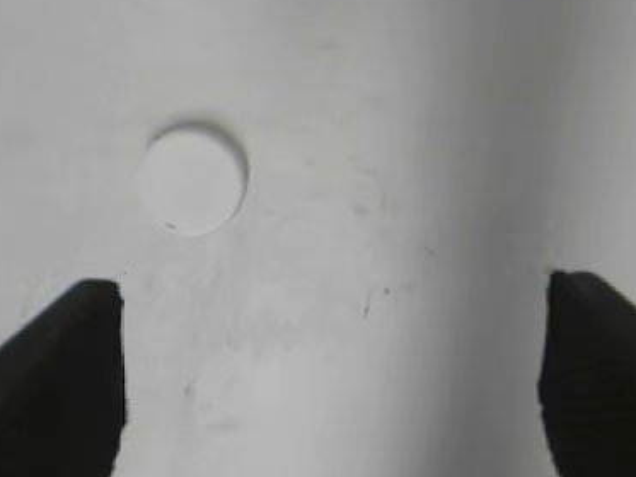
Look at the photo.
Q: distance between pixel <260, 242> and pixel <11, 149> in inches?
3.9 inches

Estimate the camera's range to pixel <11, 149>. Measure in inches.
12.3 inches

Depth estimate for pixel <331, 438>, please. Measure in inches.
13.1 inches

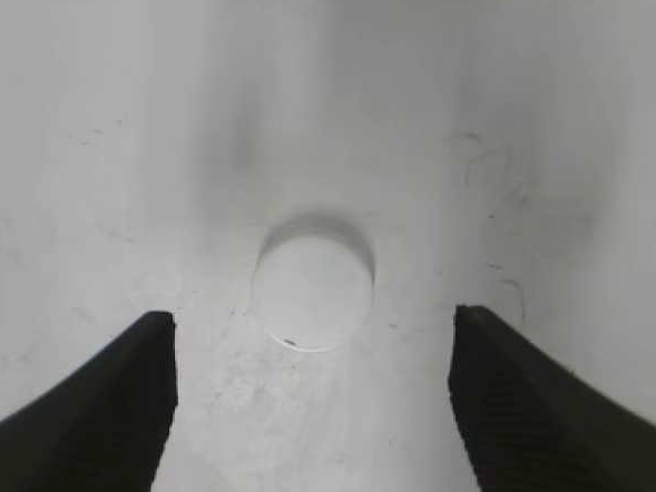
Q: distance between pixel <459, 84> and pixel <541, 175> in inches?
1.5 inches

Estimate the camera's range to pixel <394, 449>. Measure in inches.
7.5 inches

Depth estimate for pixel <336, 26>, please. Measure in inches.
6.1 inches

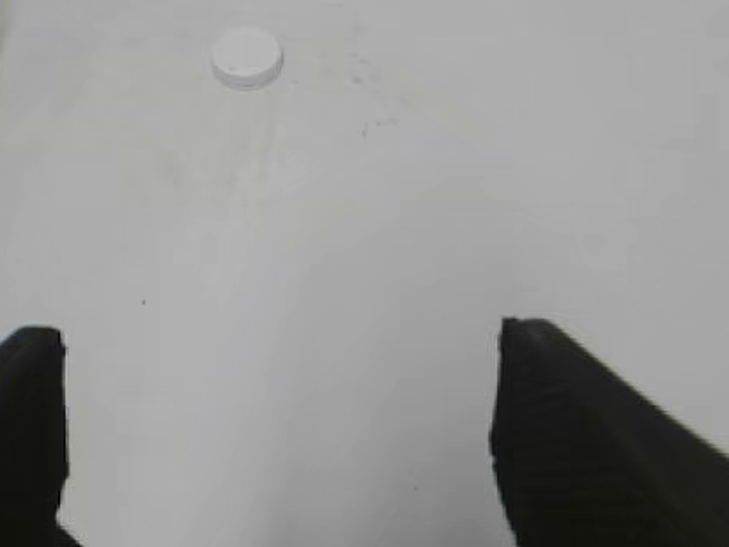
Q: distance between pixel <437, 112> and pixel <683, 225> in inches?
5.2 inches

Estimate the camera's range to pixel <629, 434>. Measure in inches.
3.6 inches

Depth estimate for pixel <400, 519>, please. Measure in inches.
13.6 inches

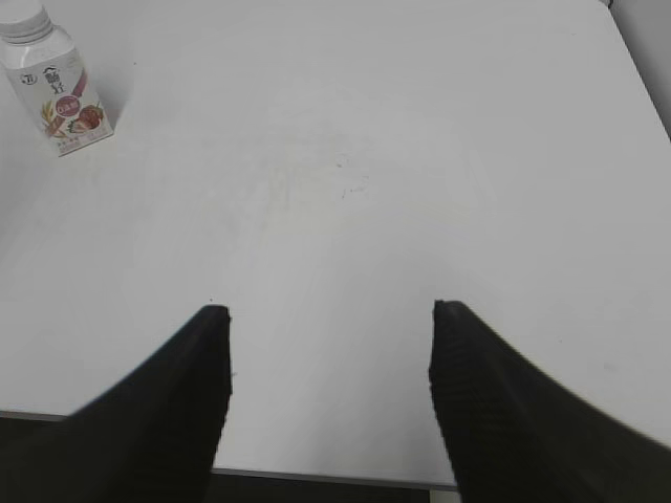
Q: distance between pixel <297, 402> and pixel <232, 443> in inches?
1.9 inches

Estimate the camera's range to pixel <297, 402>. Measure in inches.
13.5 inches

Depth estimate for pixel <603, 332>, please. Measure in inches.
14.9 inches

